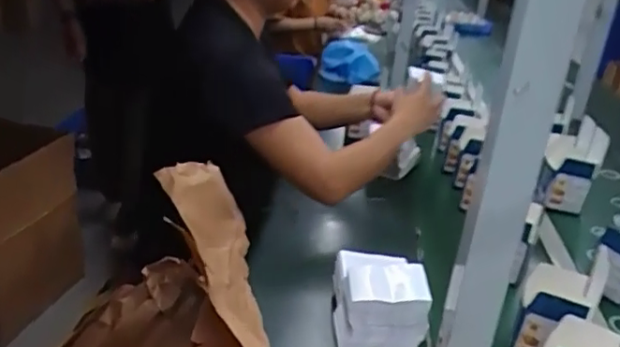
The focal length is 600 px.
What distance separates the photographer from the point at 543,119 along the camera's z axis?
47.6 centimetres

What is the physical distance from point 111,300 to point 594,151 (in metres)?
0.95

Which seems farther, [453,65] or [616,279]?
[453,65]

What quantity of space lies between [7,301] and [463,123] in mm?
1518

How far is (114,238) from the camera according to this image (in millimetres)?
2144

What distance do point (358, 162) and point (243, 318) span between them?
0.47m

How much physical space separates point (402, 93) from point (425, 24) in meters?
0.96

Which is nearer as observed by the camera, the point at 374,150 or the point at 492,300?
the point at 492,300

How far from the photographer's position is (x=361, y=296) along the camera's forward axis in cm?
77.2

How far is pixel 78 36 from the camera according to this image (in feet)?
6.64

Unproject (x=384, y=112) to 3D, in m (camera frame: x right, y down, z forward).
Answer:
(0.147, -0.120, 1.193)

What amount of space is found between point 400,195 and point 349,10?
1.22m

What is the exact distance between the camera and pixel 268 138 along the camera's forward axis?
1.01m

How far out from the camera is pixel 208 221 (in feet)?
2.42

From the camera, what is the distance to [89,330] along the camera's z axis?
870mm

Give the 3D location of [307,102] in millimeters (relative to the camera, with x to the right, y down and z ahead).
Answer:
(-5, -148, 1259)

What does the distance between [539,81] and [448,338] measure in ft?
0.84

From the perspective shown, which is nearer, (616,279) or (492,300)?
(492,300)

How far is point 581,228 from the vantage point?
47.45 inches

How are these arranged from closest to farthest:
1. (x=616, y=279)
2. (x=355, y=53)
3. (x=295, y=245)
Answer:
(x=616, y=279)
(x=295, y=245)
(x=355, y=53)

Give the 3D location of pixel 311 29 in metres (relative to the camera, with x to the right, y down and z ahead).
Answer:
(0.005, -0.499, 2.091)

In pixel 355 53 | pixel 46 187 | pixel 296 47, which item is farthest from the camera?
pixel 296 47

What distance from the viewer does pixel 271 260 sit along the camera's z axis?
3.503 feet
